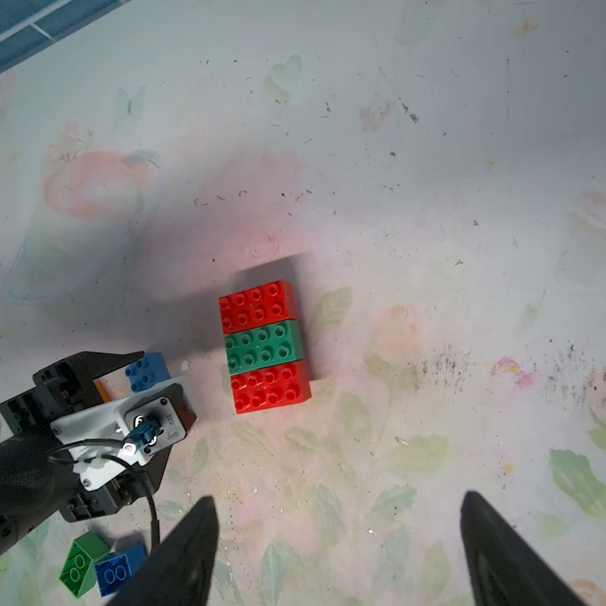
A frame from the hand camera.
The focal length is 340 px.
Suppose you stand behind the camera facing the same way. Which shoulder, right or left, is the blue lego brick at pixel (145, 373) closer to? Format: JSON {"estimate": "left"}
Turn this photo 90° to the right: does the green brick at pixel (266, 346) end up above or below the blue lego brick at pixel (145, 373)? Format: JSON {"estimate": "below"}
